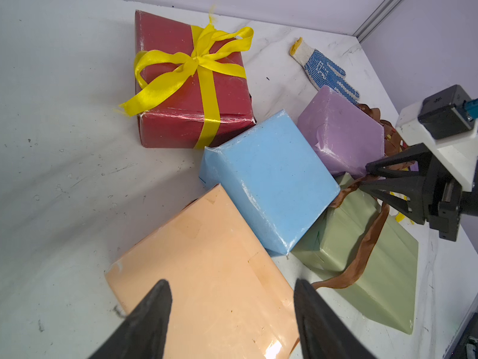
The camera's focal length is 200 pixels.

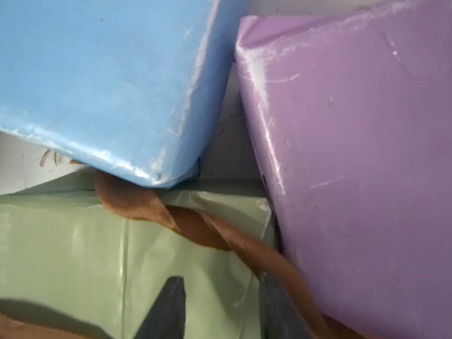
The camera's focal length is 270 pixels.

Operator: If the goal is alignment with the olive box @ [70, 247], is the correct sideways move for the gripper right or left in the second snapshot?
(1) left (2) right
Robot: (1) left
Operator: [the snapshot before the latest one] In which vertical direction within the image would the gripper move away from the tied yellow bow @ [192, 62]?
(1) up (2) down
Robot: (2) down
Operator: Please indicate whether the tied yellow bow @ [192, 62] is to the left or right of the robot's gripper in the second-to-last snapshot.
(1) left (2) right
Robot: (1) left
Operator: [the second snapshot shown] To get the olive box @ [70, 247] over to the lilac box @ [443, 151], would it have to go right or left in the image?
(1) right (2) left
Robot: (1) right
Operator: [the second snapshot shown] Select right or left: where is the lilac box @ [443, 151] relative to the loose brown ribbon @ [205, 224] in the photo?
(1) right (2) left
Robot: (1) right
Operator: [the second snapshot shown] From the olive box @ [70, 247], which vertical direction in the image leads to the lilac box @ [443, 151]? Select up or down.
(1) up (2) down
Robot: (1) up
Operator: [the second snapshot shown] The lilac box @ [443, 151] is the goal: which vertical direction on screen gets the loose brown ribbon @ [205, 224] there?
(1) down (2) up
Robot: (2) up
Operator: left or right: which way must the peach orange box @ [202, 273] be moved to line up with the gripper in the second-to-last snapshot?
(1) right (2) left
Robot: (1) right
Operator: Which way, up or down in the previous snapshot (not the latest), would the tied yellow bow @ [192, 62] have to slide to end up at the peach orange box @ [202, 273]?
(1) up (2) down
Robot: (2) down
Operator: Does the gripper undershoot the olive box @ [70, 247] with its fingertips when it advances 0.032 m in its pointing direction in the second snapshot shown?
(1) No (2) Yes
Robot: (1) No
